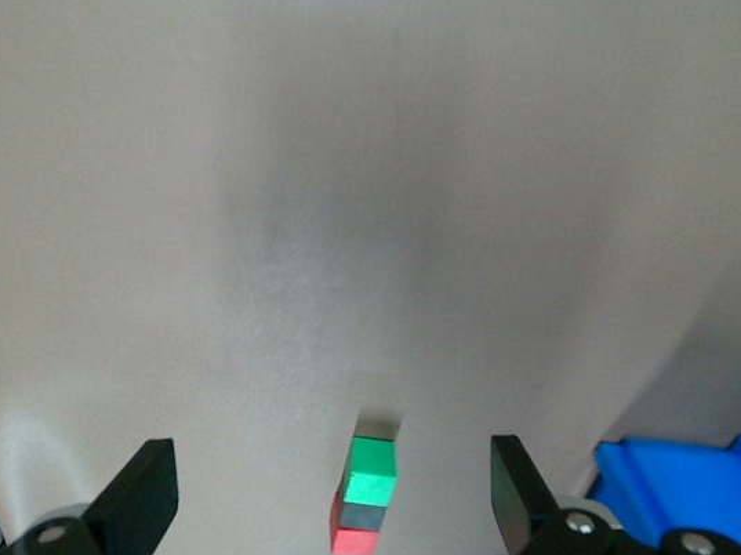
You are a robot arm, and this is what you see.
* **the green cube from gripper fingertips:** 28.0 cm
